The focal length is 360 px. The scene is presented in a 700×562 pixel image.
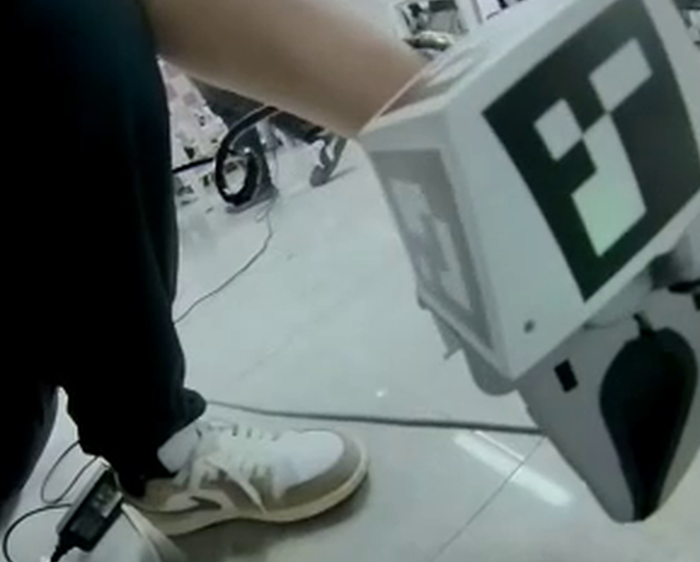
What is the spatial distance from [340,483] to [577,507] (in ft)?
0.67

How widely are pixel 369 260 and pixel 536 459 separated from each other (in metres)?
0.53

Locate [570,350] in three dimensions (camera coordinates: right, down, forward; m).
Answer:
(0.084, 0.022, 0.128)

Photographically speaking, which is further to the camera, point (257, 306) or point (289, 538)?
point (257, 306)

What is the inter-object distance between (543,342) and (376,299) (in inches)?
20.01

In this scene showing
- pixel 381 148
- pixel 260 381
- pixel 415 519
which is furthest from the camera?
pixel 260 381

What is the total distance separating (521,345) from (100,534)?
20.08 inches

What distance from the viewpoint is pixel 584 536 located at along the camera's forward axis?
205 mm

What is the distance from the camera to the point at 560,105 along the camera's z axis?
8.1 cm

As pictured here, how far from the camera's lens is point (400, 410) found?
1.236 feet

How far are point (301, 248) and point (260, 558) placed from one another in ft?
2.58

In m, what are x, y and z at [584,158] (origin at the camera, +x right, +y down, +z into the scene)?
(0.057, -0.033, 0.086)

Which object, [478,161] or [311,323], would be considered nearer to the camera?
[478,161]

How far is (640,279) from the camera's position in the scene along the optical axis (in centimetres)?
12.3

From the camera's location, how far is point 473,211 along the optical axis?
86 mm

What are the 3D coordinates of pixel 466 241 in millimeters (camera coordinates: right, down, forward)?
(30, -11, 96)

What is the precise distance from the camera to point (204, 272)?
1150 mm

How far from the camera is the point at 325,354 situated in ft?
1.70

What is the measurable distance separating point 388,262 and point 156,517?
1.867ft

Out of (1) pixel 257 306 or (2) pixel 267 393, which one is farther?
(1) pixel 257 306

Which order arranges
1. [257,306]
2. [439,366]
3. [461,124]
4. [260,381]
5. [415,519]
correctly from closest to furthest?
[461,124] → [415,519] → [439,366] → [260,381] → [257,306]

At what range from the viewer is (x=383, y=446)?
341mm

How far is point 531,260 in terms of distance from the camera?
0.09 meters
